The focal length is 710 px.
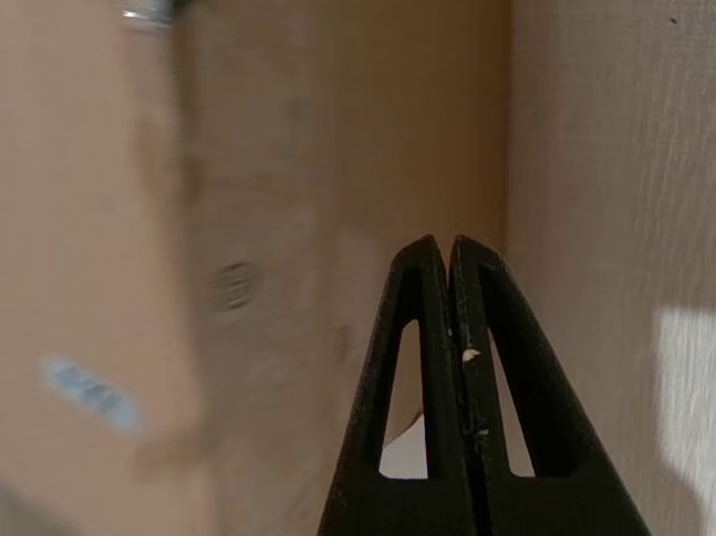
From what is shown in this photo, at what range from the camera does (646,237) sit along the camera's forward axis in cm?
23.7

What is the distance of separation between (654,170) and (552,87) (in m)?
0.04

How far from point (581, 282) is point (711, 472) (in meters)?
0.09

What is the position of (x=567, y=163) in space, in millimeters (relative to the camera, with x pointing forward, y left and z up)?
(244, -72, 36)

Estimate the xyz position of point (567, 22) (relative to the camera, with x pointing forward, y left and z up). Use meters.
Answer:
(0.225, -0.066, 0.078)

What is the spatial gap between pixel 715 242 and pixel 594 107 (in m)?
0.06

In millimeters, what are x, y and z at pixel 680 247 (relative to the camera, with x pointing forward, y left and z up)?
(231, -106, 7)

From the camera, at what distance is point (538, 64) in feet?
0.78

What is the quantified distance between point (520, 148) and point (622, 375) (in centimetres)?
9.3

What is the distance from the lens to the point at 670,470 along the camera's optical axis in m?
0.27

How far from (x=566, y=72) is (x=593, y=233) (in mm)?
57

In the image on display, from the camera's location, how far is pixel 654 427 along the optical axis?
0.869ft

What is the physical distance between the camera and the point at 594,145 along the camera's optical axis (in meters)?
0.24

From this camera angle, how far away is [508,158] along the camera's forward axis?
25.8 centimetres

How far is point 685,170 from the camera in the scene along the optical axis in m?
0.22

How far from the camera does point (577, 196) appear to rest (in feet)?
0.81

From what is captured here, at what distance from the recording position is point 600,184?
24.0 centimetres
